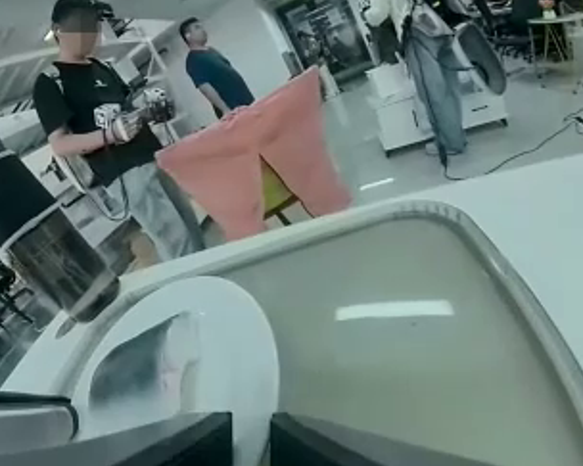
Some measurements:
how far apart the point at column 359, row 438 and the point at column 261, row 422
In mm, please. I get 46 mm.
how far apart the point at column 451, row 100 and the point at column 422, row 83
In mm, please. I get 216 mm.
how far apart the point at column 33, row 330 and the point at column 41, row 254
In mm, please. I get 2876 mm.
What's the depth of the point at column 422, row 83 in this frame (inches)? Close to 67.1 in.
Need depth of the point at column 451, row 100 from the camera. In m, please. 1.719 m, roughly.
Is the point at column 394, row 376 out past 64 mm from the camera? Yes.
